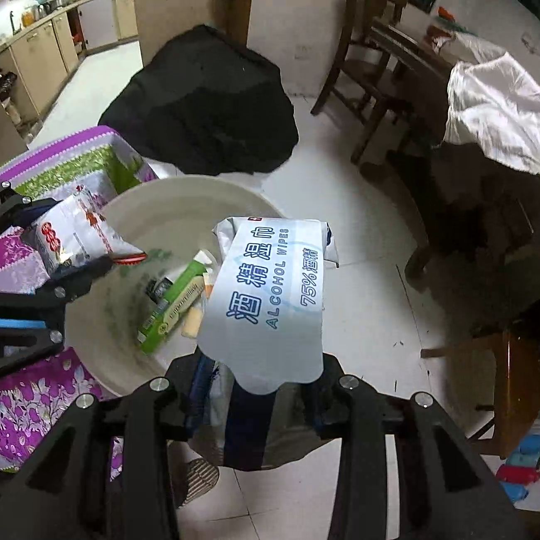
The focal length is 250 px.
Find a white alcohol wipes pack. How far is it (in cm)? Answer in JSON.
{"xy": [260, 327], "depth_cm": 9.8}
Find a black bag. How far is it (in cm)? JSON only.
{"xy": [209, 107], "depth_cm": 81.9}
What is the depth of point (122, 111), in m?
0.903
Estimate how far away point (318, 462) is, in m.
0.632
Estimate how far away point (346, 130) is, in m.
1.192
